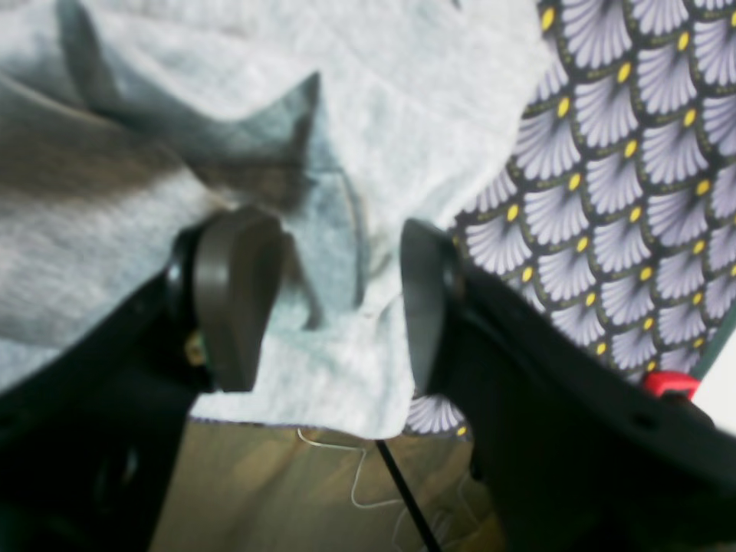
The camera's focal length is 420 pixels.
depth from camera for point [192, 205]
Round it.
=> I'd say 11cm.
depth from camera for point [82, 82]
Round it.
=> I'd say 9cm.
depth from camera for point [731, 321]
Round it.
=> I'd say 23cm.
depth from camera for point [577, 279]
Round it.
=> I'd say 19cm.
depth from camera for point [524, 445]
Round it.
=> I'd say 7cm.
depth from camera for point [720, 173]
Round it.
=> I'd say 19cm.
